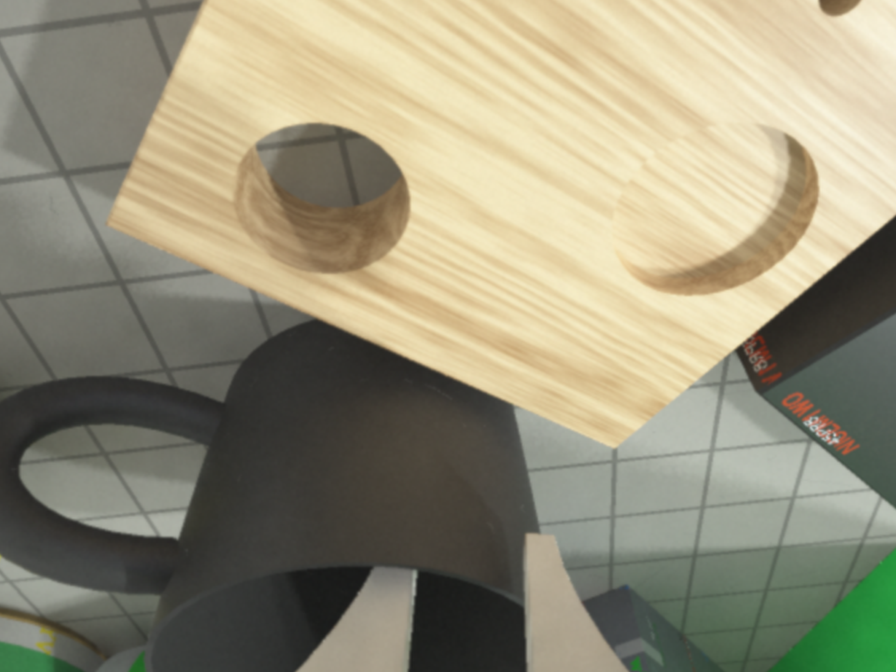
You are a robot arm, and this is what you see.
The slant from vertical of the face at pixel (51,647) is 0 degrees.
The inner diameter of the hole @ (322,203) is 0.029m.
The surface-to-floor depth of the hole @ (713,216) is 0.005m.
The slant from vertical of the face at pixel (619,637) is 0 degrees.
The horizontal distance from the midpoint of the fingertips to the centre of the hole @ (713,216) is 0.061m.
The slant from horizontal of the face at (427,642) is 88 degrees.
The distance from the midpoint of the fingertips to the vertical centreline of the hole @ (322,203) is 0.053m.
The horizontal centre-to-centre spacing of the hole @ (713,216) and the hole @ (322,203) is 0.065m.
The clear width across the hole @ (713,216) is 0.035m.
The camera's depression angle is 48 degrees.
